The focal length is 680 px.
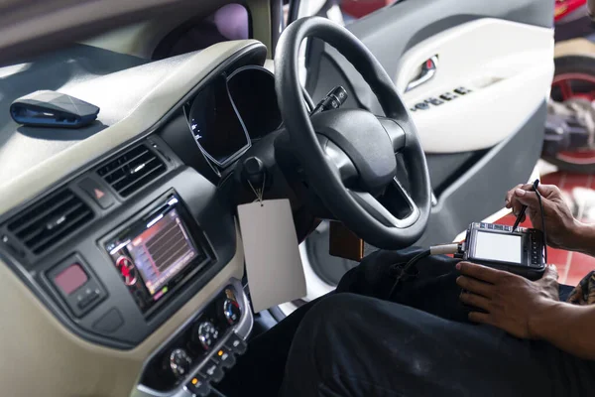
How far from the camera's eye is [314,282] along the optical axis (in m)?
1.77

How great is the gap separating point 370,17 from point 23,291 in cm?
118

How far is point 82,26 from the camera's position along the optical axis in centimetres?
132

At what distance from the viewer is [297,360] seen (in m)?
0.99

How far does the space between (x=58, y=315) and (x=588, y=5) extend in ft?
3.53

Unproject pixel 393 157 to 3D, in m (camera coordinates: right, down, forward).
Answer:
(0.15, -0.07, 1.08)

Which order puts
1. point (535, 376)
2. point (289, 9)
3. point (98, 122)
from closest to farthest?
point (535, 376)
point (98, 122)
point (289, 9)

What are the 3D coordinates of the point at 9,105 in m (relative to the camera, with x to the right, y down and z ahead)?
(-0.52, -0.17, 1.22)

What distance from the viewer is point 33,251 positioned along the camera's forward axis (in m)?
0.84

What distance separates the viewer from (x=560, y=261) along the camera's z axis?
7.40 feet

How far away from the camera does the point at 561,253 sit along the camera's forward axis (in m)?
2.29

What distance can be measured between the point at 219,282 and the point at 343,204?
9.4 inches

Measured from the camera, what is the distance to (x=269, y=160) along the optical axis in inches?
42.5

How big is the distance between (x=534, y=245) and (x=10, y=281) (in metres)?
0.81

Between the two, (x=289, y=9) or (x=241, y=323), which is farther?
(x=289, y=9)

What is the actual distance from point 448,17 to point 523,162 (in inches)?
21.6

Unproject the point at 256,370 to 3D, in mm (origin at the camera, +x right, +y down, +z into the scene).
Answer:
(-74, 311, 1229)

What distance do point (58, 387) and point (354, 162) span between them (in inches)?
20.3

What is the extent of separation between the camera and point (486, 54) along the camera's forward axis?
1920 mm

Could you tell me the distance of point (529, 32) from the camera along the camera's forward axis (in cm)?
198

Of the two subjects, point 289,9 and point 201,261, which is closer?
point 201,261

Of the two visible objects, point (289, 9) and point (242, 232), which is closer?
point (242, 232)

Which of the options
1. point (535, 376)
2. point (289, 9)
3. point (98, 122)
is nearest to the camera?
point (535, 376)
